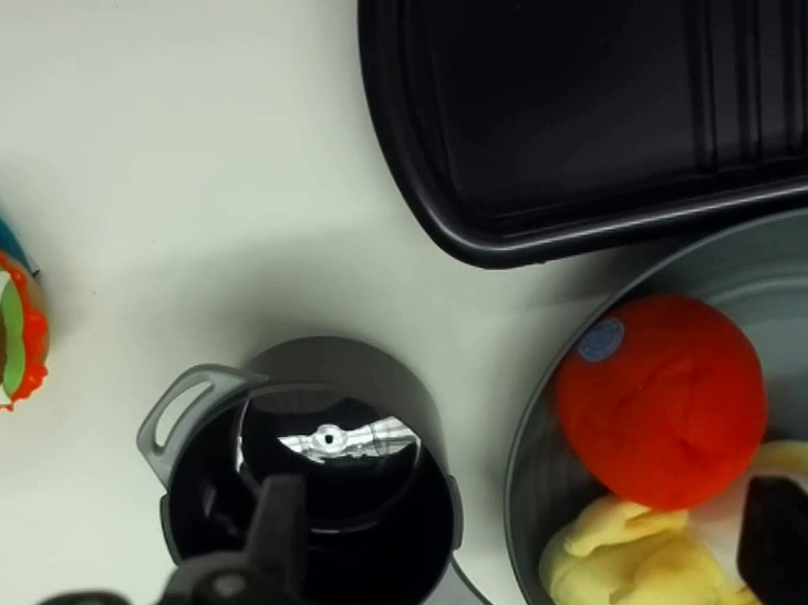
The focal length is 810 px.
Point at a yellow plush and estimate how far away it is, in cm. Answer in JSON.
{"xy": [638, 562], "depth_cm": 33.3}
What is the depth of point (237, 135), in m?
0.337
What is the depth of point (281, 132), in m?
0.335
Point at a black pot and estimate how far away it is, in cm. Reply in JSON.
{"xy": [322, 413], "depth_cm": 37.9}
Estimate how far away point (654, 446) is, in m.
0.295
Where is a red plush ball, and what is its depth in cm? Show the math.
Position in the image: (662, 402)
Edge pixels: (598, 322), (732, 480)
Size in the image = sqrt((732 - 598)^2 + (480 - 322)^2) = 207 px
True size: about 7.6 cm
Depth = focal length * true size / size in the image = 810 * 7.6 / 207 = 29.7 cm
